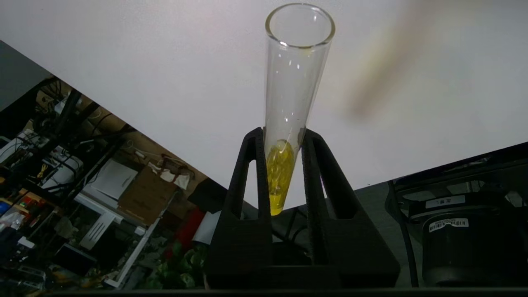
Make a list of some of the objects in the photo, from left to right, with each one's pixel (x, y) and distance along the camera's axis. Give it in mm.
1. cardboard box: [145, 198]; 2208 mm
2. green plant: [180, 271]; 1996 mm
3. red object: [185, 234]; 2349 mm

